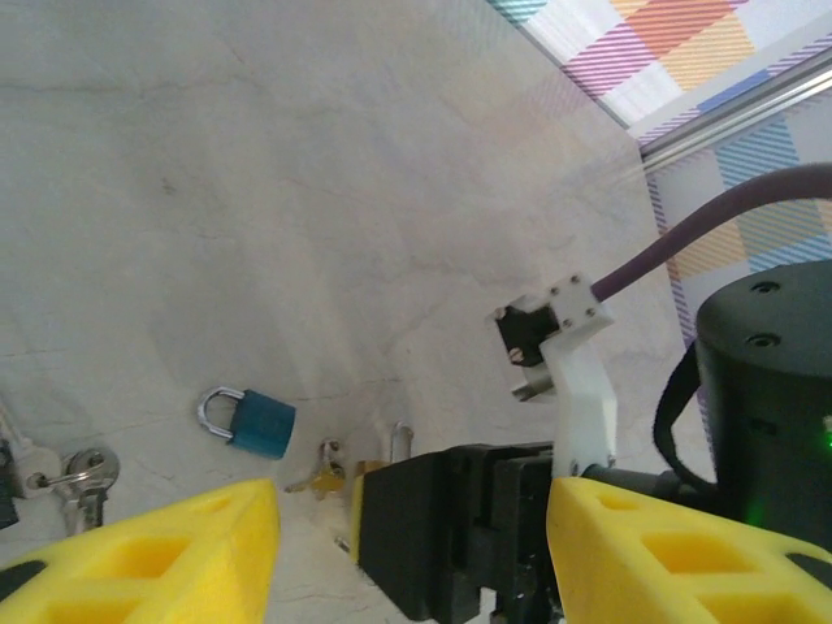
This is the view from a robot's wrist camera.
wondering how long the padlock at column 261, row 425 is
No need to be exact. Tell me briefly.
Roughly 4 cm.
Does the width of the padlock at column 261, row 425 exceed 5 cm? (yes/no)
No
